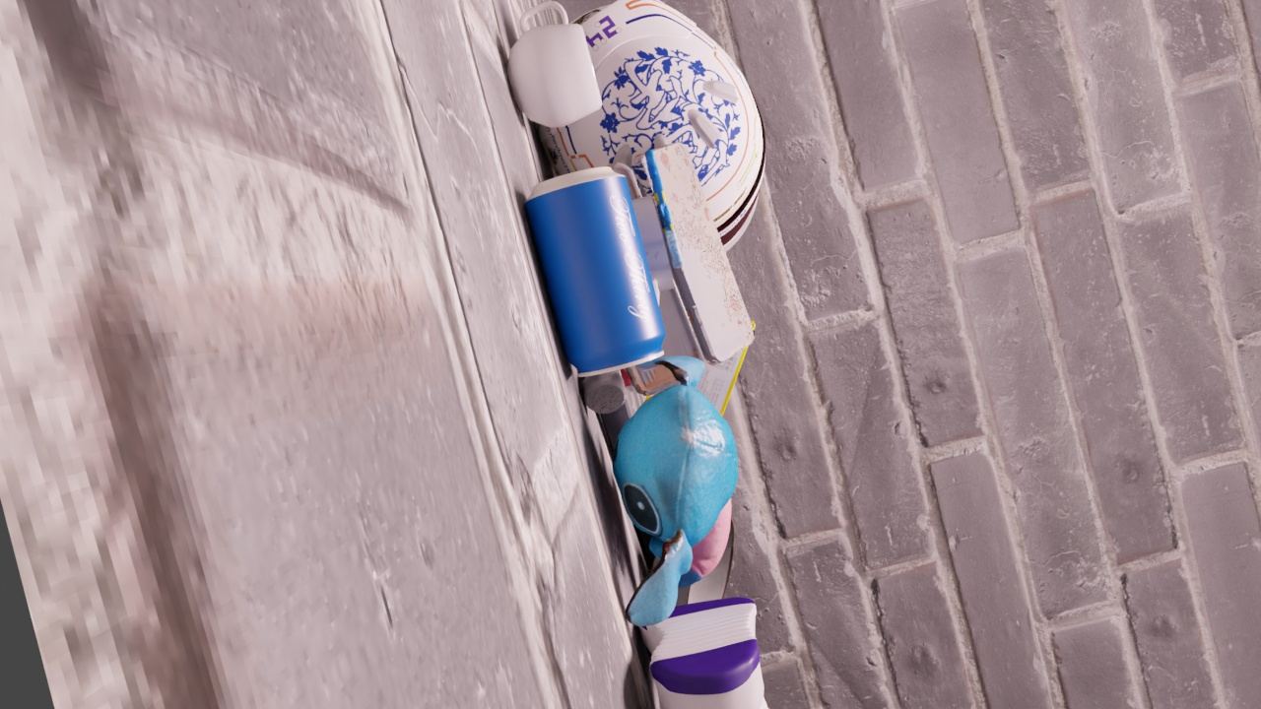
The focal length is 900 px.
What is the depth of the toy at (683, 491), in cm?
73.0
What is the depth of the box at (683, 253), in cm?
86.6
